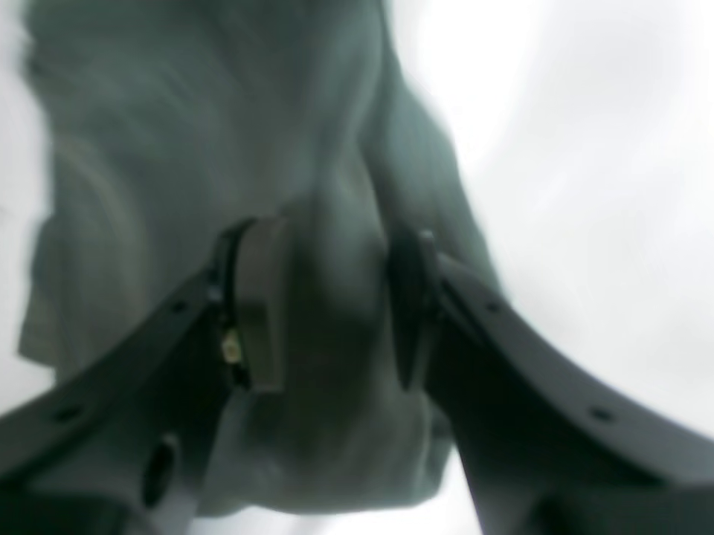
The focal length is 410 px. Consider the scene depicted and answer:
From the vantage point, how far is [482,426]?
0.076 metres

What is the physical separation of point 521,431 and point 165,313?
0.067 meters

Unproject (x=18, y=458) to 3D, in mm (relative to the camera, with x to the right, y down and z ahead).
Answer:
(-39, 22, 44)

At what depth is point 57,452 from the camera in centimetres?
4.7

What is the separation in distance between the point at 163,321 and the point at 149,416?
20 millimetres

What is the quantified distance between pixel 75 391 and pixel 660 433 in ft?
0.262

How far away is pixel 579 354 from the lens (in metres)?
0.153

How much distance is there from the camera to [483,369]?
0.073 m

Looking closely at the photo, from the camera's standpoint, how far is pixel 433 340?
0.292ft

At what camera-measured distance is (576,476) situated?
5.5 centimetres

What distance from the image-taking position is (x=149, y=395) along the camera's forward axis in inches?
2.46

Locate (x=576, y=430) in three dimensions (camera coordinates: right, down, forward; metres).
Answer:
(0.028, 0.021, 0.053)

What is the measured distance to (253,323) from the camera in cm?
8.7

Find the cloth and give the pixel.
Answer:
(195, 134)
